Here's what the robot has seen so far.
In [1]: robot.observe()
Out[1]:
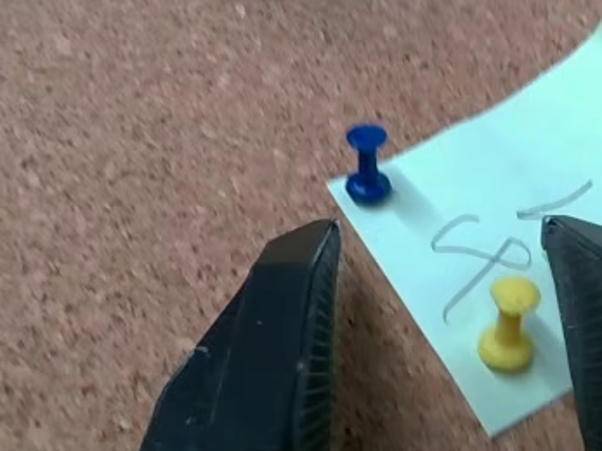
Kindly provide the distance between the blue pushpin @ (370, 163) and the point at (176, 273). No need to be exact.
roughly 4 cm
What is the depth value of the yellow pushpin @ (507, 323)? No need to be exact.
About 9 cm from the camera.
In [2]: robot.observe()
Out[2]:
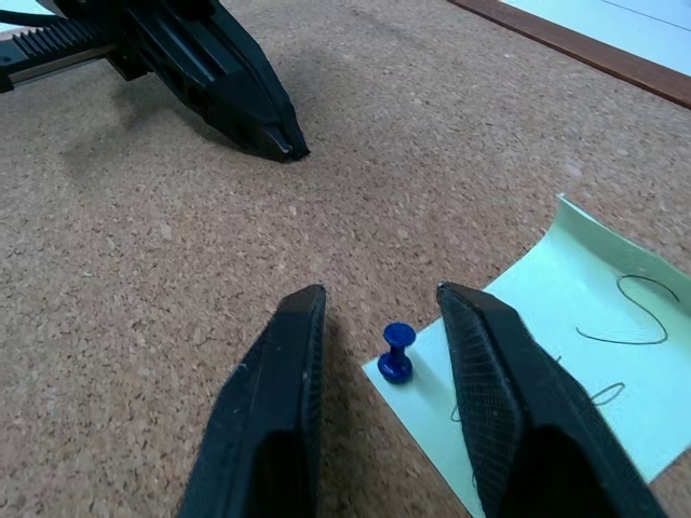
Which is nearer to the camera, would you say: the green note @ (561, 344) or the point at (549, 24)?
The green note @ (561, 344) is the nearer one.
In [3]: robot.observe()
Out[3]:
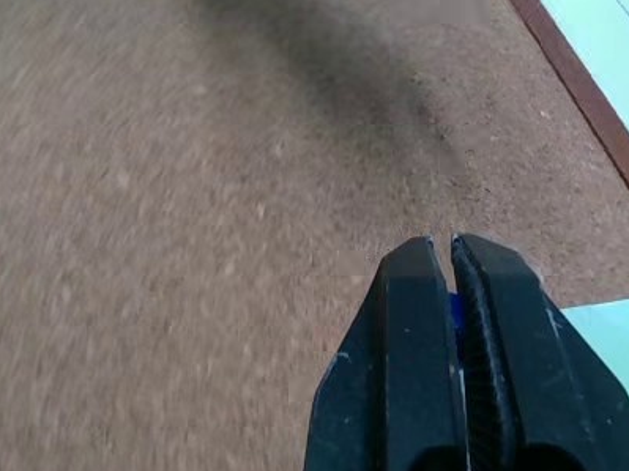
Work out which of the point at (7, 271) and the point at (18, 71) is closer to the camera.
It looks like the point at (7, 271) is nearer.
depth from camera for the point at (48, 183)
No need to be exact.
Approximately 18 cm.
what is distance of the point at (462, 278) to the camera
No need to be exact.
The depth is 9 cm.
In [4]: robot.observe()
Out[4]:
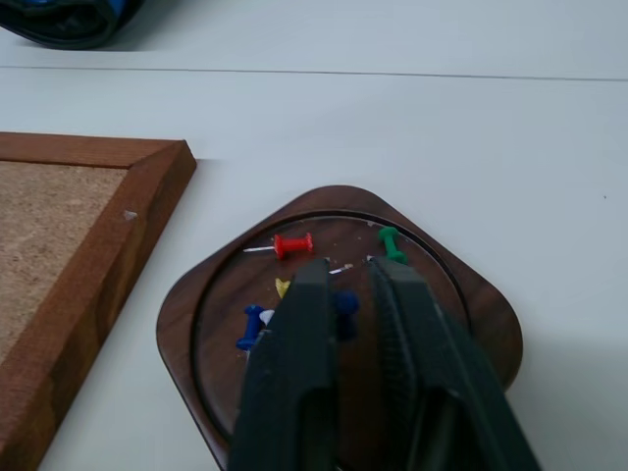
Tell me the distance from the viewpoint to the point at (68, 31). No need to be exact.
26 cm or so.
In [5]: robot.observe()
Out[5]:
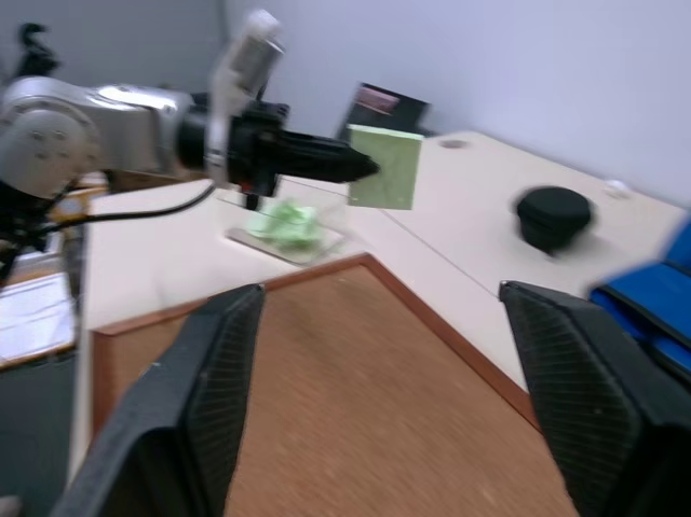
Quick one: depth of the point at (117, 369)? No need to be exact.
Depth: 38 cm.
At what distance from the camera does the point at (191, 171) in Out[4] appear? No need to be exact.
Looks like 18 cm.
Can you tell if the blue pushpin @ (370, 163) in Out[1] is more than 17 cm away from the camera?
No.
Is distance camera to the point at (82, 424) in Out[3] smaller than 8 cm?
No.
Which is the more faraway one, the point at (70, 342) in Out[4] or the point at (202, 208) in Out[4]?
It's the point at (202, 208) in Out[4].
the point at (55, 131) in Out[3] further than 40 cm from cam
No.
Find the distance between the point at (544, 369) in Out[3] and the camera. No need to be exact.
The point at (544, 369) in Out[3] sits about 7 cm away.
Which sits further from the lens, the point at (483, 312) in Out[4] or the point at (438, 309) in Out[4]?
Probably the point at (483, 312) in Out[4].
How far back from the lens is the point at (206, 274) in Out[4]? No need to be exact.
Close to 13 cm.
